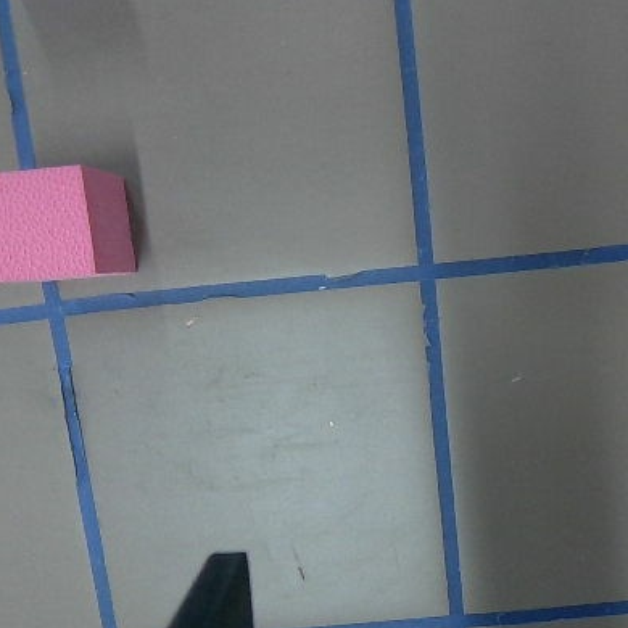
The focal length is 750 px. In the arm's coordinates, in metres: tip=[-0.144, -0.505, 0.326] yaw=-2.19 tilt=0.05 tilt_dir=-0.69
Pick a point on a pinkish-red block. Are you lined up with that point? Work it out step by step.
Pinkish-red block: pixel (57, 223)
Going straight down, the gripper lands at: (450, 362)
Gap right in the image: about -0.215 m
Gap up in the image: about 0.088 m
Image right, in the arm's axes = (cos(yaw), sin(yaw)) = (cos(-2.19), sin(-2.19)) = (-0.580, -0.814)
Image up, in the arm's axes = (-sin(yaw), cos(yaw)) = (0.814, -0.580)
Move = gap right * image right + gap up * image up = -0.215 * (-0.580, -0.814) + 0.088 * (0.814, -0.580) = (0.196, 0.124) m
New position = tip + move = (-0.144, -0.505) + (0.196, 0.124) = (0.052, -0.381) m
Distance to move = sqrt(0.196^2 + 0.124^2) = 0.232 m
Lined up (within 0.02 m)? 0.232 >= 0.02, so no
